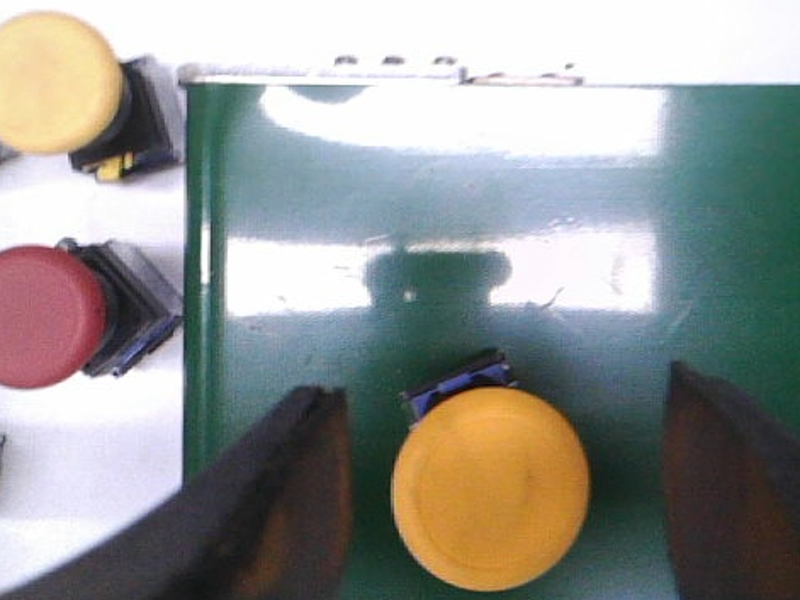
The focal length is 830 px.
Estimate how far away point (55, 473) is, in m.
0.29
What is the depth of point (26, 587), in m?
0.07
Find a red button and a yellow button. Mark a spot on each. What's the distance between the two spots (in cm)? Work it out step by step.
Red button: at (31, 306), depth ~ 22.1 cm
Yellow button: at (491, 478), depth ~ 18.2 cm
Difference across the image ~ 12.6 cm
Depth difference = 22.1 - 18.2 = 3.9 cm
Total distance = sqrt(difference across the image**2 + depth difference**2) = sqrt(12.6**2 + 3.9**2) = 13.2 cm
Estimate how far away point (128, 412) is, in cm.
29.5
